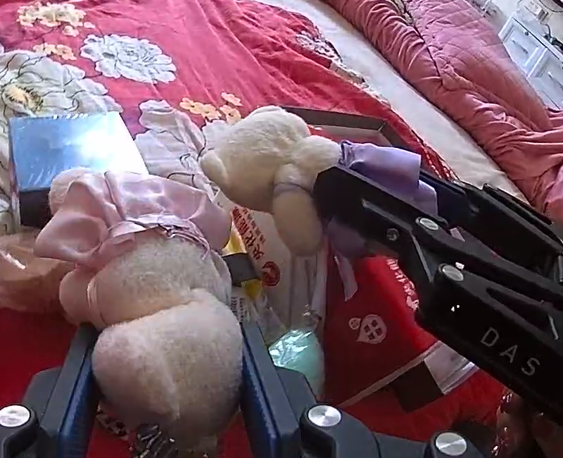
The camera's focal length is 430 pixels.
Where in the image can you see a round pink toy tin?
I don't see any round pink toy tin in this image.
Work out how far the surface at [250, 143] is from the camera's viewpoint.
7.0 in
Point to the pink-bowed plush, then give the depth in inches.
[167, 335], 3.5 in
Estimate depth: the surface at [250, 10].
26.7 in
